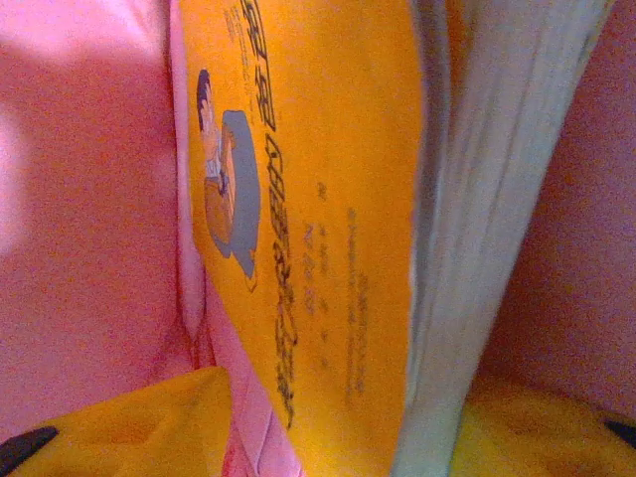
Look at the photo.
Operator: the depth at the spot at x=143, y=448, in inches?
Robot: 2.3
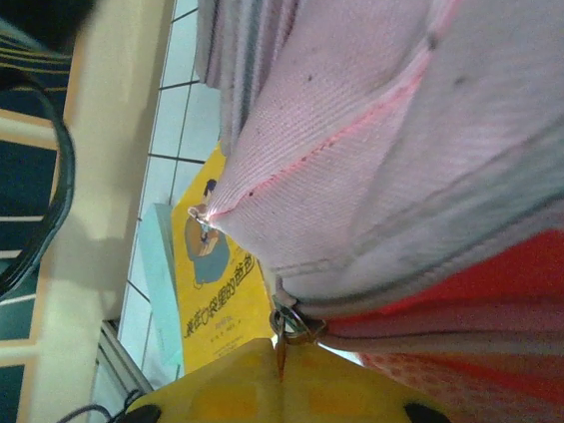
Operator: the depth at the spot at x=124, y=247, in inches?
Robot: 27.0
